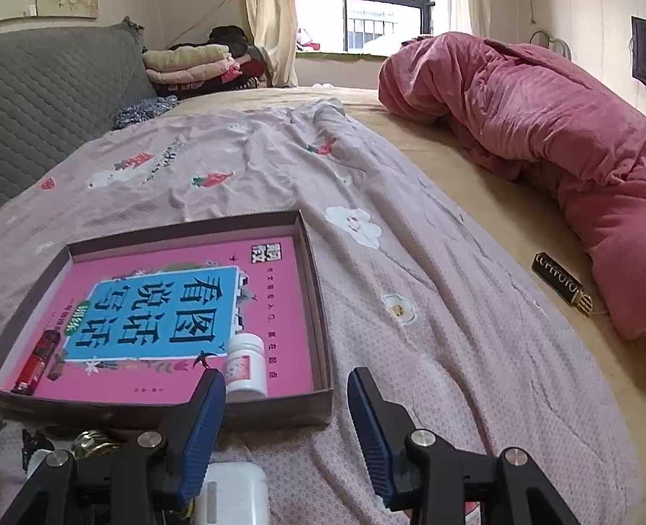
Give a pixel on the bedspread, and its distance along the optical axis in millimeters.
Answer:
(425, 372), 228 millimeters

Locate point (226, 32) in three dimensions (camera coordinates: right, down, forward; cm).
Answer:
(-73.0, -194.8, 211.9)

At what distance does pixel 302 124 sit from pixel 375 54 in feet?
7.825

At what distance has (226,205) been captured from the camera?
17.50 inches

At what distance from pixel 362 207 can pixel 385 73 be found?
2.411ft

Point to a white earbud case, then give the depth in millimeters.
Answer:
(231, 513), 130 millimeters

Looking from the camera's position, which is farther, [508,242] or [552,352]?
[508,242]

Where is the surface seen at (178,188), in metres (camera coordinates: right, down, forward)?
(-0.232, -0.126, 0.484)

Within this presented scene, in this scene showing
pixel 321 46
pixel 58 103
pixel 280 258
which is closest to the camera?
pixel 280 258

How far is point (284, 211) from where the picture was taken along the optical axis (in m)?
0.351

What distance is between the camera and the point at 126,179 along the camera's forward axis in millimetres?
557

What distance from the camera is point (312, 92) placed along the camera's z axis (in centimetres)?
141.7

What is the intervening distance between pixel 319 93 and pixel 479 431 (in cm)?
150.4

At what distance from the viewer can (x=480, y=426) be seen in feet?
0.619

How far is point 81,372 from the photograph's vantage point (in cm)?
20.2

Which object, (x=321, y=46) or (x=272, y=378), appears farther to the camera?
(x=321, y=46)

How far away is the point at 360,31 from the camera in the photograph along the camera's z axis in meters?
2.874

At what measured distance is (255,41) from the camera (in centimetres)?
215.7

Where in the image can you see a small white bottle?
[246, 365]

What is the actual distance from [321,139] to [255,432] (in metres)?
0.618
